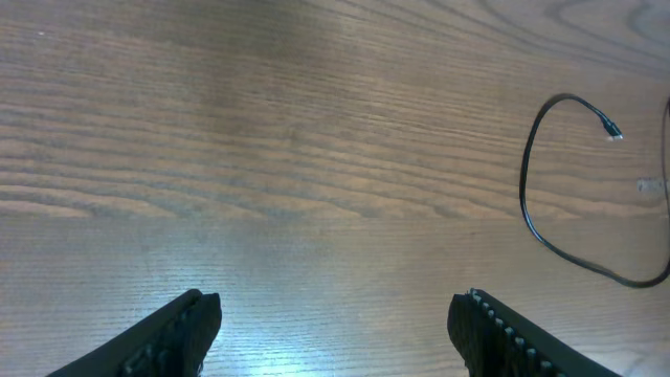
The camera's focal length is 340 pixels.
Find the depth of point <70, 233>. Give it in centimetres. 25.4 cm.
Camera distance of point <509, 95> (centimetres)? 38.0 cm.
How far off is point <430, 247> from whoever took this picture (centimetres)? 34.6 cm.
Would you say point <34, 284> or point <486, 154> is farther from the camera? Point <486, 154>.
How far back from the lens is point <214, 256> (centimetres)? 28.4 cm.
